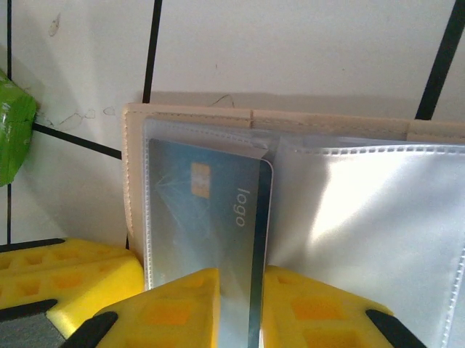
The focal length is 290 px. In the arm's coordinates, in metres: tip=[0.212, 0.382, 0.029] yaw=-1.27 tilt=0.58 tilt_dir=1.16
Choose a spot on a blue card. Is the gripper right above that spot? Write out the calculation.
Blue card: at (207, 217)
Going straight down, the gripper lands at: (245, 276)
Error right in the picture ≈ -0.014 m
Error up in the picture ≈ 0.020 m
Picture right, in the arm's axes = (cos(yaw), sin(yaw)) = (cos(-1.27), sin(-1.27)) = (0.296, -0.955)
Picture up, in the arm's axes = (-sin(yaw), cos(yaw)) = (0.955, 0.296)
Move = error right × picture right + error up × picture up = -0.014 × (0.296, -0.955) + 0.020 × (0.955, 0.296) = (0.015, 0.019) m
New position = tip + move = (0.212, 0.382) + (0.015, 0.019) = (0.227, 0.401) m
Length of the move = √(0.015² + 0.019²) = 0.024 m
Lined up (within 0.02 m)? 0.024 ≥ 0.02, so no
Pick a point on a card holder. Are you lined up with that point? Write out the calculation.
Card holder: at (135, 181)
Going straight down, the gripper lands at: (245, 276)
Error right in the picture ≈ -0.053 m
Error up in the picture ≈ 0.031 m
Picture right, in the arm's axes = (cos(yaw), sin(yaw)) = (cos(-1.27), sin(-1.27)) = (0.296, -0.955)
Picture up, in the arm's axes = (-sin(yaw), cos(yaw)) = (0.955, 0.296)
Move = error right × picture right + error up × picture up = -0.053 × (0.296, -0.955) + 0.031 × (0.955, 0.296) = (0.014, 0.060) m
New position = tip + move = (0.212, 0.382) + (0.014, 0.060) = (0.226, 0.442) m
Length of the move = √(0.014² + 0.060²) = 0.062 m
Lined up (within 0.02 m)? 0.062 ≥ 0.02, so no
